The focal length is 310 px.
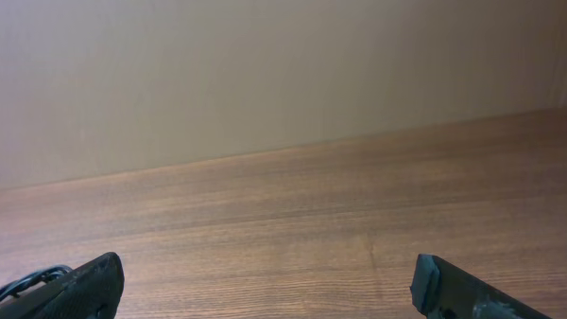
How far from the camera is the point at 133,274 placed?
0.372 m

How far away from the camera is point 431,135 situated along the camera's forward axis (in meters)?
0.567

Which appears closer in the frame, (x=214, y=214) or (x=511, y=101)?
(x=214, y=214)

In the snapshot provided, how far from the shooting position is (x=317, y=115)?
1.966 feet

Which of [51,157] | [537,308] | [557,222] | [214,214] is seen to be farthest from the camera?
[51,157]

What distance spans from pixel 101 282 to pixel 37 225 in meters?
0.588

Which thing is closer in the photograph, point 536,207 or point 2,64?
point 536,207

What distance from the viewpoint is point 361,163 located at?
522 mm

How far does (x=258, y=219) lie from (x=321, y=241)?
0.338 feet

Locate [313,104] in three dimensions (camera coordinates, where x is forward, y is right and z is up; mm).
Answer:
(588, 56, 105)

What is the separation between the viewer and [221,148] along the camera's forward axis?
63.3 centimetres

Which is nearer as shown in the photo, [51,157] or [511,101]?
[511,101]

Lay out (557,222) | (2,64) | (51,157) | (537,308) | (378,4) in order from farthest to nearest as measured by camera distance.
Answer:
(51,157)
(2,64)
(378,4)
(557,222)
(537,308)

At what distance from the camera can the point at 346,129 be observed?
24.05 inches

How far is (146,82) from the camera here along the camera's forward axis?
1.874 ft

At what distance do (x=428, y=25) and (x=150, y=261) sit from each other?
56.6 cm

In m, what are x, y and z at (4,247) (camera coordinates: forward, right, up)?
(0.475, -0.450, -0.142)

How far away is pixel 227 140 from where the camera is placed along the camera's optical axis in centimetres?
62.5

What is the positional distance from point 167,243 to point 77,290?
14.64 inches

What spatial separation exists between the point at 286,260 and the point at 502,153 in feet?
1.227

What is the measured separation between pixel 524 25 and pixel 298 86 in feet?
1.279

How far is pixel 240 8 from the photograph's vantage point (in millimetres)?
511

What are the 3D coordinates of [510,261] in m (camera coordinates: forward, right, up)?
(0.304, 0.221, -0.099)
